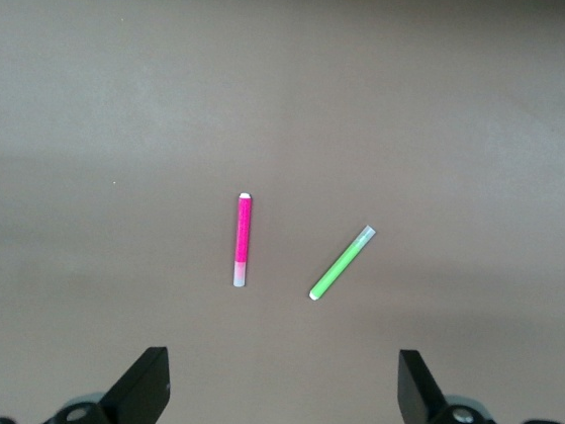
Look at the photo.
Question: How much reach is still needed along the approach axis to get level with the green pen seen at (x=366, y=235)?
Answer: roughly 39.1 cm

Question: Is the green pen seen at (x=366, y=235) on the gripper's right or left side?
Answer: right

